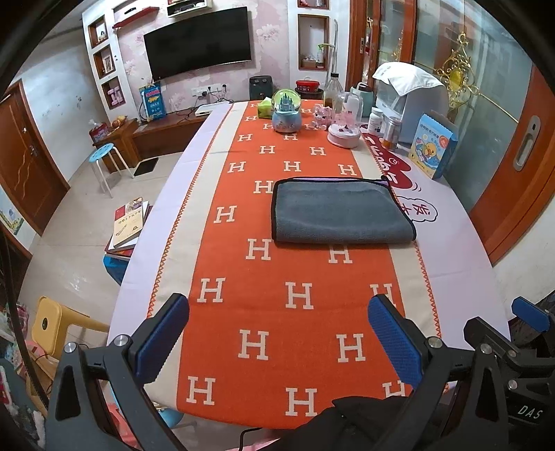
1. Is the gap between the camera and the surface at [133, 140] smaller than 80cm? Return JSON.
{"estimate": false}
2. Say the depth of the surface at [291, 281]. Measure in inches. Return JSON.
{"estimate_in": 14.0}
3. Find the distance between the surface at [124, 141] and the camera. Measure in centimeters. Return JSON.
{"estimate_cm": 170.0}
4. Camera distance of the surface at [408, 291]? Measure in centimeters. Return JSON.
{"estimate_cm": 32.7}
